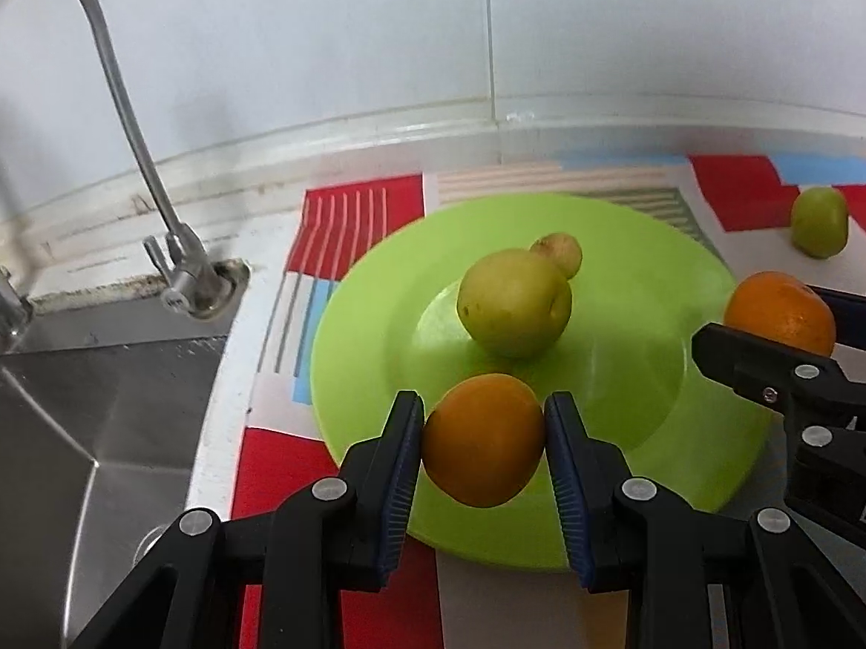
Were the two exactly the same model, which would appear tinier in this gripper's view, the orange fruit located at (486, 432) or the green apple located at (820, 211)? the green apple
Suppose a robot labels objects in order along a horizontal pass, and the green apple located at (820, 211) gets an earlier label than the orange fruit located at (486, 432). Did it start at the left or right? right
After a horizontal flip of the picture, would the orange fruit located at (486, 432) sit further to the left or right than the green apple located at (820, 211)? right
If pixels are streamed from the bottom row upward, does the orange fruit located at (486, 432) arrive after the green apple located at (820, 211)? no
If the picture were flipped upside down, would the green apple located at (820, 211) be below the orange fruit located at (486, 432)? yes
